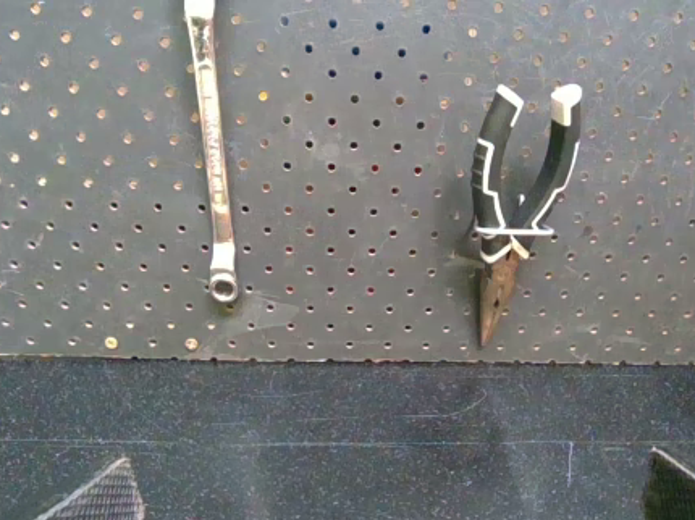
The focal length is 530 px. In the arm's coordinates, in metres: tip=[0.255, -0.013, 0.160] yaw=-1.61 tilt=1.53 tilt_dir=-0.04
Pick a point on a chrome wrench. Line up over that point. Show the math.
Chrome wrench: at (230, 293)
Spot straight below the gripper: below the image
Offset right in the image ≈ -0.103 m
Offset up in the image ≈ 0.218 m
Image right, in the arm's axes = (cos(yaw), sin(yaw)) = (cos(-1.61), sin(-1.61)) = (-0.039, -0.999)
Image up, in the arm's axes = (-sin(yaw), cos(yaw)) = (0.999, -0.039)
Move = offset right * image right + offset up * image up = -0.103 * (-0.039, -0.999) + 0.218 * (0.999, -0.039) = (0.222, 0.094) m
New position = tip + move = (0.255, -0.013) + (0.222, 0.094) = (0.477, 0.081) m
Length of the move = sqrt(0.222^2 + 0.094^2) = 0.241 m
Lined up before moving (within 0.02 m)? 0.241 >= 0.02, so no
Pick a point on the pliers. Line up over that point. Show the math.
Pliers: at (524, 210)
Spot straight below the gripper: below the image
Offset right in the image ≈ 0.070 m
Offset up in the image ≈ 0.223 m
Image right, in the arm's axes = (cos(yaw), sin(yaw)) = (cos(-1.61), sin(-1.61)) = (-0.039, -0.999)
Image up, in the arm's axes = (-sin(yaw), cos(yaw)) = (0.999, -0.039)
Move = offset right * image right + offset up * image up = 0.070 * (-0.039, -0.999) + 0.223 * (0.999, -0.039) = (0.220, -0.079) m
New position = tip + move = (0.255, -0.013) + (0.220, -0.079) = (0.475, -0.092) m
Length of the move = sqrt(0.220^2 + (-0.079)^2) = 0.234 m
Lined up before moving (within 0.02 m)? 0.234 >= 0.02, so no
